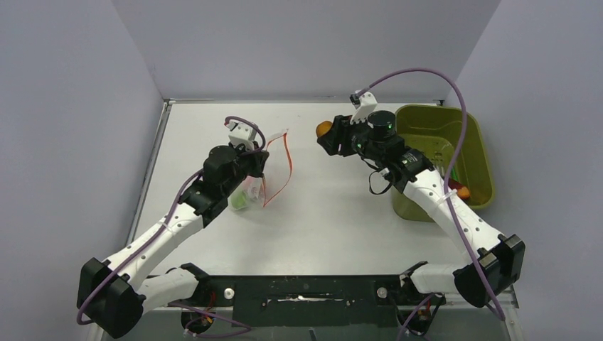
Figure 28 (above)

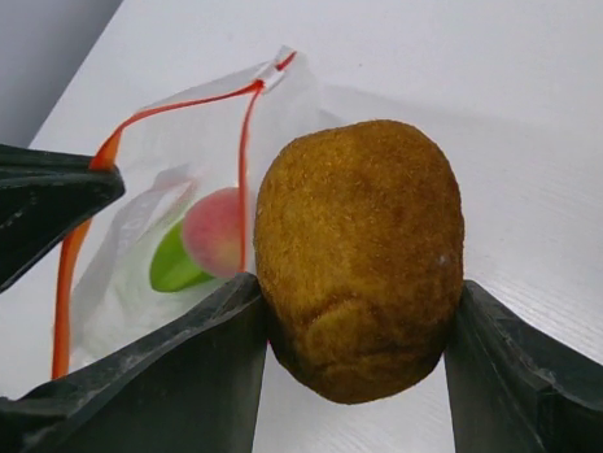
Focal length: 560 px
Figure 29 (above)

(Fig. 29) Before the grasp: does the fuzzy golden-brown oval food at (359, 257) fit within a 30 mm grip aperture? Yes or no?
No.
